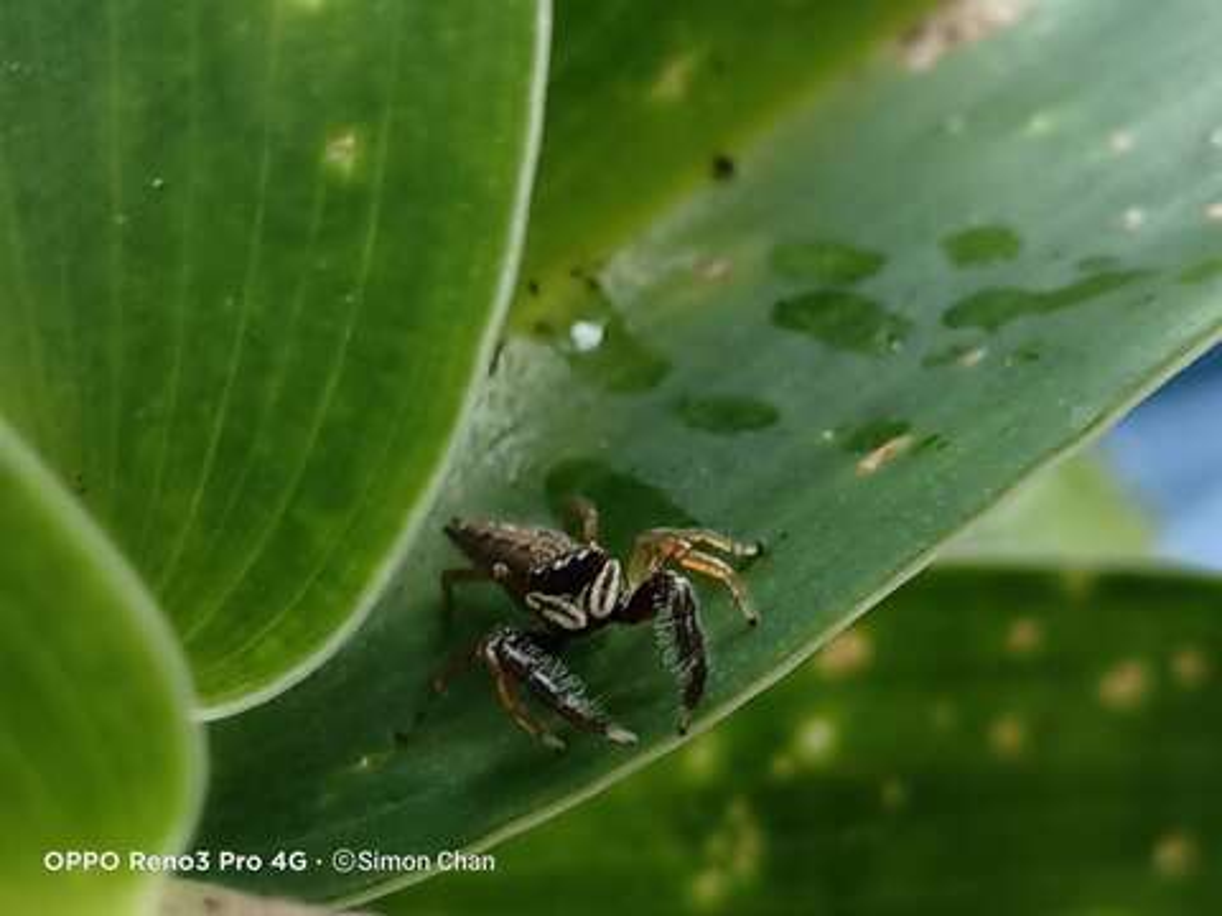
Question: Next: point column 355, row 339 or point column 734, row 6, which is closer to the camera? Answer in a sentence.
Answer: Measured from the camera, the closer of point column 355, row 339 and point column 734, row 6 is point column 355, row 339.

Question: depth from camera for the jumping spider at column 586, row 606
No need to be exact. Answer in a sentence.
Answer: The range from the camera to the jumping spider at column 586, row 606 is 0.13 m.

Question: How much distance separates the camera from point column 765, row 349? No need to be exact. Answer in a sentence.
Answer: Point column 765, row 349 appears at a camera distance of 0.13 m.

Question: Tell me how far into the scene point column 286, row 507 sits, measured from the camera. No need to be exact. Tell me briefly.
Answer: The depth of point column 286, row 507 is 0.11 m.

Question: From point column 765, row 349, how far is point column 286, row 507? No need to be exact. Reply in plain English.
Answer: Straight-line distance, point column 765, row 349 to point column 286, row 507: 0.03 m.

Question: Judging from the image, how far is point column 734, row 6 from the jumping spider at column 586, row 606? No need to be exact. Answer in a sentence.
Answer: A string stretched from point column 734, row 6 to the jumping spider at column 586, row 606 would measure 0.03 m.

